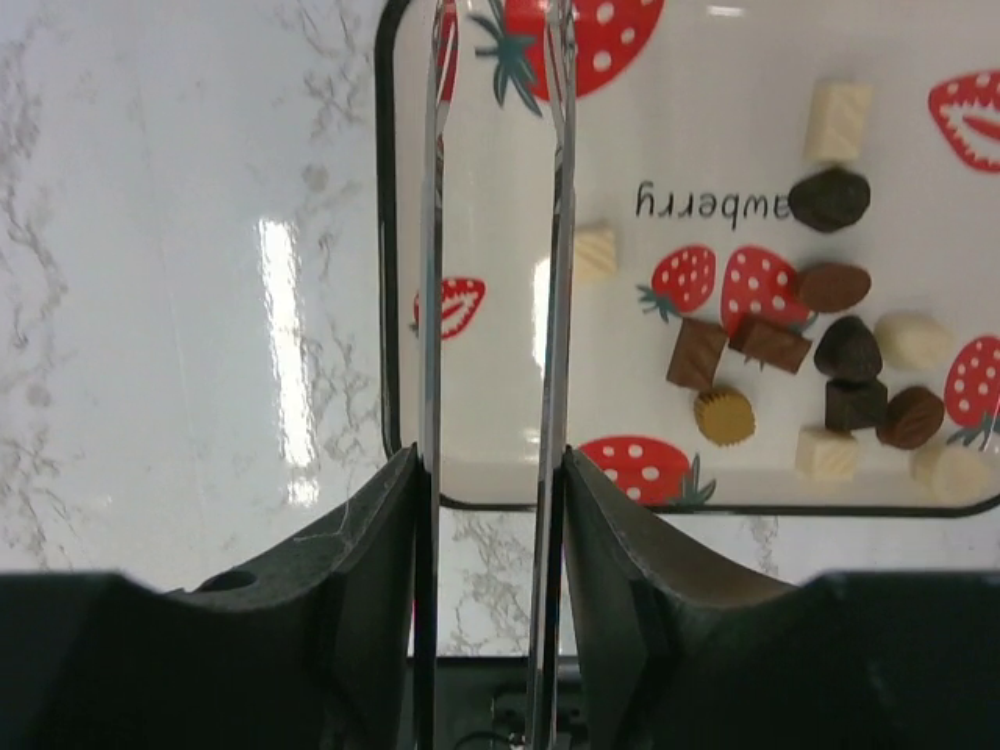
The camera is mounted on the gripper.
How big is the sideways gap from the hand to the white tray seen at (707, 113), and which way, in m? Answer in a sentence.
Measured left/right from the fingertips, the white tray seen at (707, 113) sits 0.104 m right.
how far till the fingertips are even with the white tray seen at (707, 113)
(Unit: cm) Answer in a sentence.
Only counting the approach direction, the white tray seen at (707, 113) is forward of the fingertip plane by 20.3 cm.
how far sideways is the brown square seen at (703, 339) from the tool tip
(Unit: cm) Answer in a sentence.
The lateral shift required before the jaws line up with the brown square seen at (703, 339) is 10.7 cm right.
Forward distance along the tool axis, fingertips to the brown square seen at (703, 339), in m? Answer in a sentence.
Ignoring sideways offset, the brown square seen at (703, 339) is ahead of the fingertips along the gripper's axis by 0.132 m.
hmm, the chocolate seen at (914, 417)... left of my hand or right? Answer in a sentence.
With respect to the fingers, the chocolate seen at (914, 417) is located on the right.
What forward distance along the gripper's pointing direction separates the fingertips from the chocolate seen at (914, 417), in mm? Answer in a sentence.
Counting only the direction the gripper points, the chocolate seen at (914, 417) is ahead of the jaw tips by 107 mm.
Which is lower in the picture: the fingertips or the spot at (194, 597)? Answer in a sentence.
The spot at (194, 597) is lower in the picture.
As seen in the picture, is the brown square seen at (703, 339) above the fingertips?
Yes.
